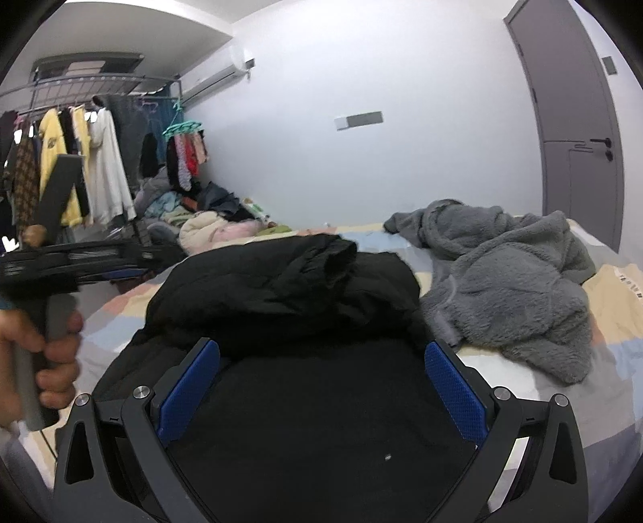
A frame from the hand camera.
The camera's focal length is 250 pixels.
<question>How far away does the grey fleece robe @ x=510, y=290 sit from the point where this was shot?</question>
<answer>25.5 cm from the camera.</answer>
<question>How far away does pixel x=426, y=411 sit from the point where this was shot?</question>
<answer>18.4 cm from the camera.</answer>
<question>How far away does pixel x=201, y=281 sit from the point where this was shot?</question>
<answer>33.2 cm from the camera.</answer>
